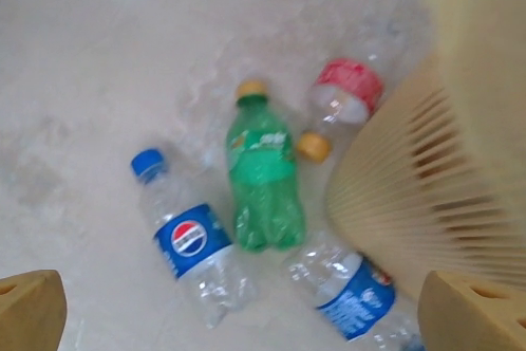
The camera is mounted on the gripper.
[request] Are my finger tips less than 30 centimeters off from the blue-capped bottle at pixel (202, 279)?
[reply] yep
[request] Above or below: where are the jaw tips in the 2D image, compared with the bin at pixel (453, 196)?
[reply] below
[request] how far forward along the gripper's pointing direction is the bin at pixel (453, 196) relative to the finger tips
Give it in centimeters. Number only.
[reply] 8.8
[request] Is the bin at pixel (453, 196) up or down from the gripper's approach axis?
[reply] down
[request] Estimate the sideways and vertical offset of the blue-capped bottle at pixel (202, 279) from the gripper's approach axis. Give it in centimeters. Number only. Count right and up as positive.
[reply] -3.2, -16.9
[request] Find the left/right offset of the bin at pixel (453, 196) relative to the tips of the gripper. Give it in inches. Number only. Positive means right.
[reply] +3.7
